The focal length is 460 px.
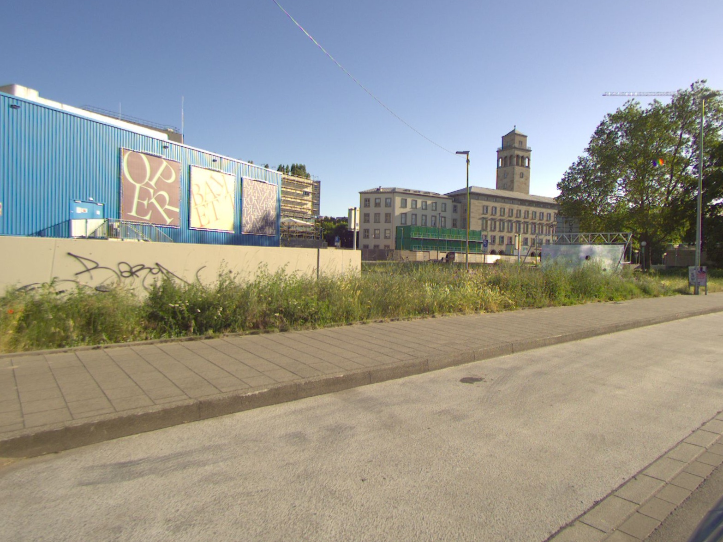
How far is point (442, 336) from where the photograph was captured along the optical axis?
7.32m

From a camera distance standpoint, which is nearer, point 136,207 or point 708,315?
point 708,315

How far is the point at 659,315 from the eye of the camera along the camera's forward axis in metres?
11.3

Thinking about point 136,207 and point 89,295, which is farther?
point 136,207

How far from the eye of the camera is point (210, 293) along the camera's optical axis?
8.13 metres

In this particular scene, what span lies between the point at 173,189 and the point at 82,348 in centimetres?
2800

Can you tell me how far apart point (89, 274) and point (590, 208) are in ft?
199

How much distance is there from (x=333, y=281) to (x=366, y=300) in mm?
836

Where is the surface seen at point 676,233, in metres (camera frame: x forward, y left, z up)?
(61.17, -42.70, 4.93)

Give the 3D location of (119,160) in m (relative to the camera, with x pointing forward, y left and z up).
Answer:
(27.91, 14.61, 6.45)

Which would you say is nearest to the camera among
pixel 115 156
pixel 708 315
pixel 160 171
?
pixel 708 315

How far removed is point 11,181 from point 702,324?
28.8 meters

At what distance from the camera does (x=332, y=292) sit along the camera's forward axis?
893cm

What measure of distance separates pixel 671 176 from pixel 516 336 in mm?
69278

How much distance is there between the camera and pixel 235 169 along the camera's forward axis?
120ft

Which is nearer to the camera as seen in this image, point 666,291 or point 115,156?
point 666,291

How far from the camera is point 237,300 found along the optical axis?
7875 millimetres

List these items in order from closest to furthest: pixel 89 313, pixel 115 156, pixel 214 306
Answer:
pixel 89 313 → pixel 214 306 → pixel 115 156

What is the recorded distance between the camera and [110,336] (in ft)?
20.6

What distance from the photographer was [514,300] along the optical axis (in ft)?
38.0

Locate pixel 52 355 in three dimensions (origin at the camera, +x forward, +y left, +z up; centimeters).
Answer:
(541, 359, -94)

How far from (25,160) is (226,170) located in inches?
554

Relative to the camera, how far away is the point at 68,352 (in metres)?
5.54
